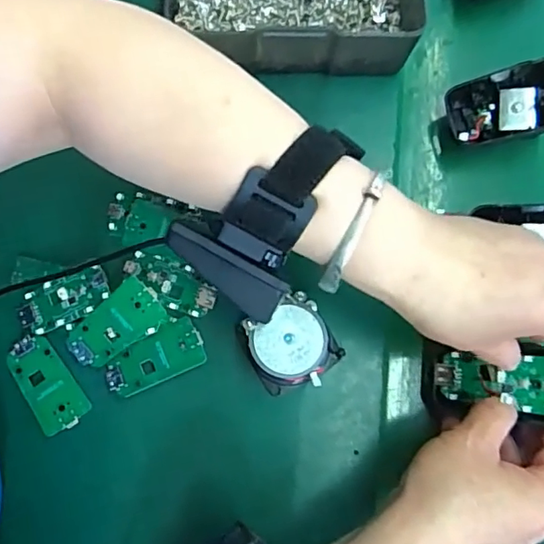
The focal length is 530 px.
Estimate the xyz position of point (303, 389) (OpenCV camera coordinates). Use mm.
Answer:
(18, 72, 328)

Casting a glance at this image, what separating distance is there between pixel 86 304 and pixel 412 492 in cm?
21.3

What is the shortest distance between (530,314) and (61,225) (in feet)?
0.93

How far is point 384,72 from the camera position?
370mm

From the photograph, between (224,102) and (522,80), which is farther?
(522,80)

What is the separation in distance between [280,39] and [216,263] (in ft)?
0.51

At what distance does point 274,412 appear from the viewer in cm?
32.5

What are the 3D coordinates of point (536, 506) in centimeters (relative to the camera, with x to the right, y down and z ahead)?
(12.0, 10.8, 25.9)

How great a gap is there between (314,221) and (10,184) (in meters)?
0.22

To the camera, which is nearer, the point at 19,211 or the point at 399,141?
the point at 19,211

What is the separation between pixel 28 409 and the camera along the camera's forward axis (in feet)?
1.07

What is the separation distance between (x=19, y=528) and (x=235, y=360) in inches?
6.75

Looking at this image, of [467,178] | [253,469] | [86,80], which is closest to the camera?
[86,80]

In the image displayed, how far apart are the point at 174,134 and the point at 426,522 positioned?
0.21m

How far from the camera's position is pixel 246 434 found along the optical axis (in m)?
0.32

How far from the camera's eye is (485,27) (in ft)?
1.28

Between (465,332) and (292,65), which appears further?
(292,65)

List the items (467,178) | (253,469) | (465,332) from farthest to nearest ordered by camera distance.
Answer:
(467,178) > (253,469) > (465,332)

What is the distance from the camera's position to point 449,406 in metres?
0.33

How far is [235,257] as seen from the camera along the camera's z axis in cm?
27.2

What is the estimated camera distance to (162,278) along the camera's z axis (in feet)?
1.13

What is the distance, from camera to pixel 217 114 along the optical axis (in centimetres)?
23.1

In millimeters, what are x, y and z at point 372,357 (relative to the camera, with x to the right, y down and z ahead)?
(61, 54, 342)
